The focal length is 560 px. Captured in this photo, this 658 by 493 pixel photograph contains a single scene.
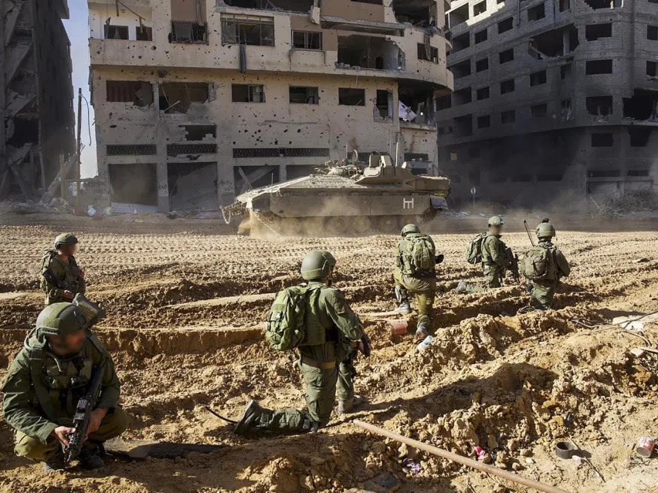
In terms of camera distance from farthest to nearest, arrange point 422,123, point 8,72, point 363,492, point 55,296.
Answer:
point 422,123
point 8,72
point 55,296
point 363,492

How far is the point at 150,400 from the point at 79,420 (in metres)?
1.66

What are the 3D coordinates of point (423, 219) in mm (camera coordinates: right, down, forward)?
(2942, -841, 17459)

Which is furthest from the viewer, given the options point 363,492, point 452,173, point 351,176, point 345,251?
point 452,173

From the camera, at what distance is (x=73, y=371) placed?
11.1 feet

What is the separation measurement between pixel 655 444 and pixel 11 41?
25.2 m

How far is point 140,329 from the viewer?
6.37m

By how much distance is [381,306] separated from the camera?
308 inches

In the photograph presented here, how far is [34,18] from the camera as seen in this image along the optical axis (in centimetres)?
2284

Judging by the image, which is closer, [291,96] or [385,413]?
[385,413]

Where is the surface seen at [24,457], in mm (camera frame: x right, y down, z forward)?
(-2031, 1410, 3751)

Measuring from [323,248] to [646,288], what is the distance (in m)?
6.08

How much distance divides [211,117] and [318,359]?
19527mm

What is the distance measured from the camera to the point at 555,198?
98.1 feet

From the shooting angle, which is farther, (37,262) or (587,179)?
(587,179)

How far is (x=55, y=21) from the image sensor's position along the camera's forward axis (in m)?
28.1

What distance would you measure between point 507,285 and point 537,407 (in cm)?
452

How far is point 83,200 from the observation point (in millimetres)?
20578

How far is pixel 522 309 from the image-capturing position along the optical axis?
755 centimetres

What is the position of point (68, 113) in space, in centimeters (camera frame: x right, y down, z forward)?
(-1419, -727, 3063)

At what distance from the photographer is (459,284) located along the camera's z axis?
8727 mm

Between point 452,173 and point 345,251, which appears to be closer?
point 345,251

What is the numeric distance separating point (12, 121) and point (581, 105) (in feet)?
86.2
